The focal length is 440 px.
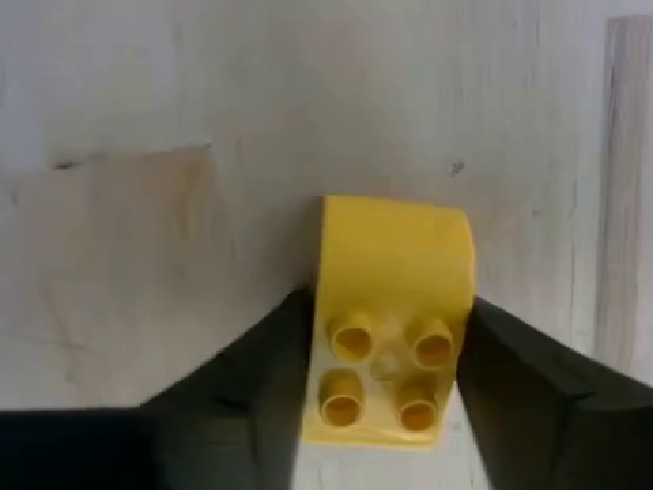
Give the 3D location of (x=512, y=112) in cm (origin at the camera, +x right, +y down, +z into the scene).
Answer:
(3.9, -2.8, 9.2)

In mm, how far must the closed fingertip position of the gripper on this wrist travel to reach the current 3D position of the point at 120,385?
68

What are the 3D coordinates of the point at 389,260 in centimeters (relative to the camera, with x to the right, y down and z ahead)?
(1.3, 0.3, 8.9)

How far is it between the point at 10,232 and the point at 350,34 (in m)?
0.082

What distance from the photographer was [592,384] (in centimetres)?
6.2

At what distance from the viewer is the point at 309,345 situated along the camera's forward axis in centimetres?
9.5

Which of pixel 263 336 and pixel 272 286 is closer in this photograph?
pixel 263 336

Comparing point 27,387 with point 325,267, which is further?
point 27,387

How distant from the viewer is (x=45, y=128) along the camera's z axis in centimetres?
8.9

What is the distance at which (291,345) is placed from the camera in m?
0.082

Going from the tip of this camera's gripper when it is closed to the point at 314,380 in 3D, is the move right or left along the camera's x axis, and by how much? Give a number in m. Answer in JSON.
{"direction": "left", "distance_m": 0.017}

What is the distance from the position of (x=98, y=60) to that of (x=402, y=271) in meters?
0.071

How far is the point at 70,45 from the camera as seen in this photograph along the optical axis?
0.276 feet

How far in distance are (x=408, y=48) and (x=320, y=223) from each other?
1.59 inches

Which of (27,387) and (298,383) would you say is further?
(27,387)

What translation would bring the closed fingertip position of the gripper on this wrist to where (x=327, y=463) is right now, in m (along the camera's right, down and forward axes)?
(-0.015, 0.044, 0.017)

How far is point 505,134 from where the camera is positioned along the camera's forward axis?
0.094 metres

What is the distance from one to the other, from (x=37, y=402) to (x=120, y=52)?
0.286ft

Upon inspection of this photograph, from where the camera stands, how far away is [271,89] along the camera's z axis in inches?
3.48

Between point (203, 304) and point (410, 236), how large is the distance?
0.166 ft

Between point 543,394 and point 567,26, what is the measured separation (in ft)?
0.235

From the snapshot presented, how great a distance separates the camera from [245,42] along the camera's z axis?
0.085 m

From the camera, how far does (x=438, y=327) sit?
0.088 metres

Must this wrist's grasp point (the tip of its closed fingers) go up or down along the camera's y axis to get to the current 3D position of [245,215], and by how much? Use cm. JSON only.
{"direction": "up", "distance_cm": 2.4}

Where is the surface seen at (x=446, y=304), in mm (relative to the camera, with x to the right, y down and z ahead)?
(24, 12, 89)
